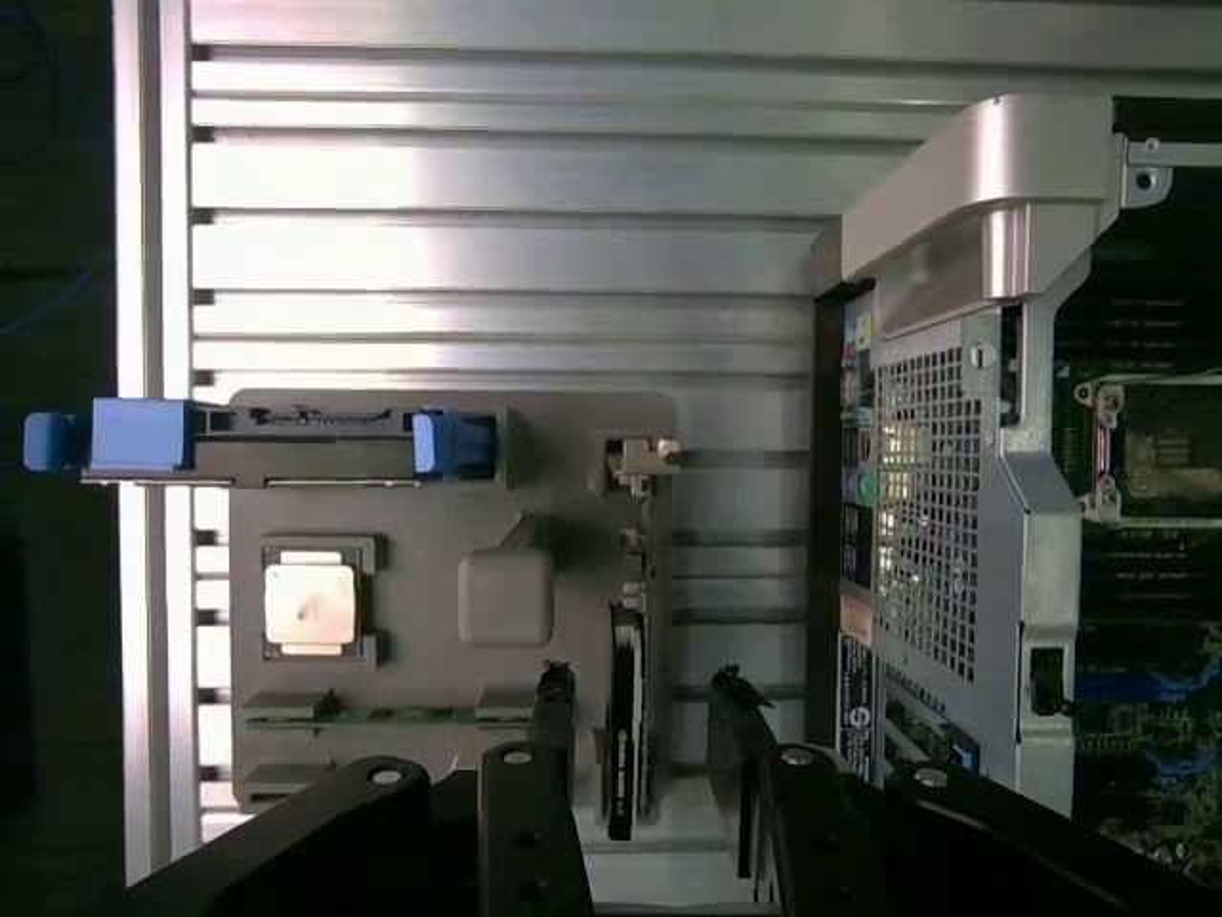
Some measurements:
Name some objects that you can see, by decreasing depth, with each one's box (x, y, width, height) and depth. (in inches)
gray foam tray: [229, 390, 447, 414], 14.6 in
metal bracket: [1075, 378, 50, 147], 14.3 in
cpu processor: [262, 535, 116, 124], 13.9 in
metal bracket: [607, 437, 75, 62], 10.0 in
silver computer case: [813, 96, 346, 716], 9.6 in
metal bracket: [1121, 164, 53, 46], 8.5 in
metal bracket: [1125, 138, 97, 30], 8.4 in

